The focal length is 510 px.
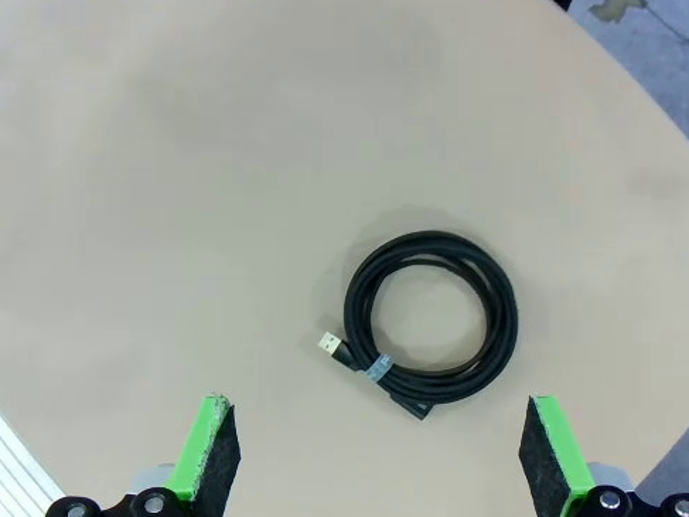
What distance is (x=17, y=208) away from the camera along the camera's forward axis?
1.308ft

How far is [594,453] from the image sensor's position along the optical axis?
356mm

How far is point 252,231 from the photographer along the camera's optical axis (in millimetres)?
381

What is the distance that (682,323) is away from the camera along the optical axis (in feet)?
1.160

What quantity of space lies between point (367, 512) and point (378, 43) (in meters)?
0.364

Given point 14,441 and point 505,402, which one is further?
point 14,441

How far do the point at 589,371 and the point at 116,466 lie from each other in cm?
39.4

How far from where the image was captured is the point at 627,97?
0.362 metres

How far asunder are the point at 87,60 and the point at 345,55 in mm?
231

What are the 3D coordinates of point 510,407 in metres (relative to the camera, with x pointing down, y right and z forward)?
(0.111, 0.124, 0.363)

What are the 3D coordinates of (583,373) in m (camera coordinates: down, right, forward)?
(0.086, 0.183, 0.359)

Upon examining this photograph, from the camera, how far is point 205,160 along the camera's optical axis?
38.5 cm

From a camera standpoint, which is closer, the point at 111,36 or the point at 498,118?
the point at 498,118

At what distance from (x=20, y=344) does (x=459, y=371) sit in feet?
1.227

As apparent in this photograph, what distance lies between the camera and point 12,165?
1.314 feet

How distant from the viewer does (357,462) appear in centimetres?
37.0

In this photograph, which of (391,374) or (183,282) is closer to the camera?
(391,374)
